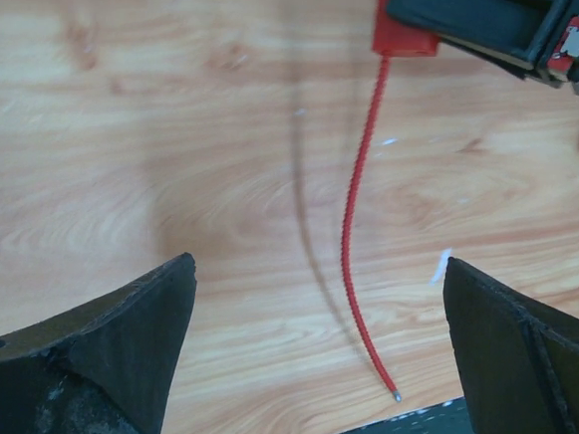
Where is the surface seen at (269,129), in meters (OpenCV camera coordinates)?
(-0.013, -0.059, 0.294)

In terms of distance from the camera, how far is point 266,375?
0.987 feet

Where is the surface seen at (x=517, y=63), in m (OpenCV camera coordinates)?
(0.094, -0.063, 0.169)

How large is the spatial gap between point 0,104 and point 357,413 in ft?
1.01

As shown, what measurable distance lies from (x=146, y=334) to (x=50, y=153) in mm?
197

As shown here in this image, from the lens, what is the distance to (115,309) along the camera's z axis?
0.10 meters

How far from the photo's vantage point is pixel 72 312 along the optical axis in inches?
3.88

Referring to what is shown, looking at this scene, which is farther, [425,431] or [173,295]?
[425,431]

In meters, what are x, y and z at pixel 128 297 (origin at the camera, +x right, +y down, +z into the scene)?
(-0.038, 0.019, 0.106)

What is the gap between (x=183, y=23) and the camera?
279 mm

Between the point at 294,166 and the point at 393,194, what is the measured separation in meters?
0.08

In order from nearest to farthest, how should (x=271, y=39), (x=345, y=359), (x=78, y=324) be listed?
(x=78, y=324) < (x=271, y=39) < (x=345, y=359)

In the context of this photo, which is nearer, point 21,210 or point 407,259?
point 21,210

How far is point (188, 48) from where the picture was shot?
280 millimetres

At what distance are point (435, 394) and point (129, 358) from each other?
30.0 centimetres

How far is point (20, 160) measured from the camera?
260 mm

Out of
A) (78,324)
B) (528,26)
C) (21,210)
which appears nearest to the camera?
(78,324)

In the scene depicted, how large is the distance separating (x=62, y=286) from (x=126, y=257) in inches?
1.54

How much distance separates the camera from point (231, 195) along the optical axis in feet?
0.95

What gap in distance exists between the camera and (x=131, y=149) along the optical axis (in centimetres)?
27.4

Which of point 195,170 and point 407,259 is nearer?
point 195,170

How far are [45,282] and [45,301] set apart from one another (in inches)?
0.45

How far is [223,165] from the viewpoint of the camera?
0.29 m
